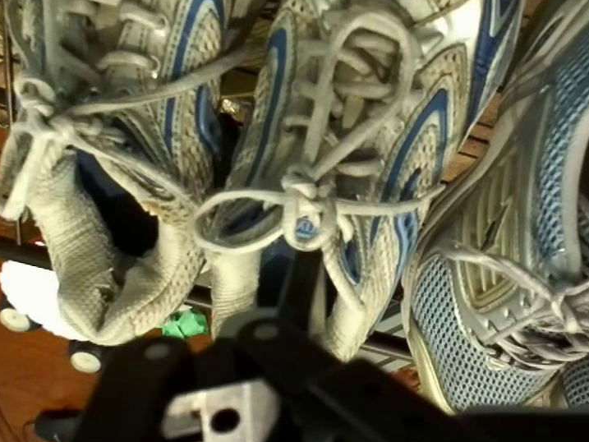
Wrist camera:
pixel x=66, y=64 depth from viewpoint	23.0 cm
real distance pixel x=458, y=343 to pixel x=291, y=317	20.4 cm
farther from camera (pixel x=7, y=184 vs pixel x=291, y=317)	Pixel x=7, y=184
